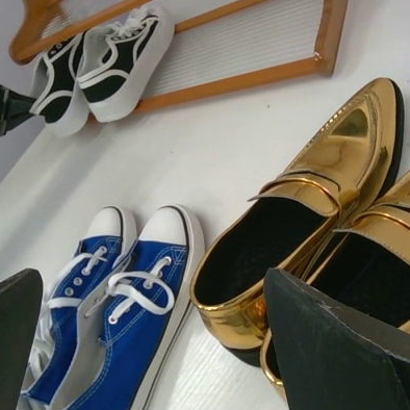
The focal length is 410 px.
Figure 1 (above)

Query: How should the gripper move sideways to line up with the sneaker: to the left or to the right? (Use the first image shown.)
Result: left
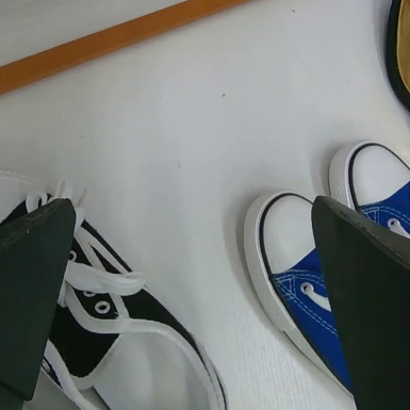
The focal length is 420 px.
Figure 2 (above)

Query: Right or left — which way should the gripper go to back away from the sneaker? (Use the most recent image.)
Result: left
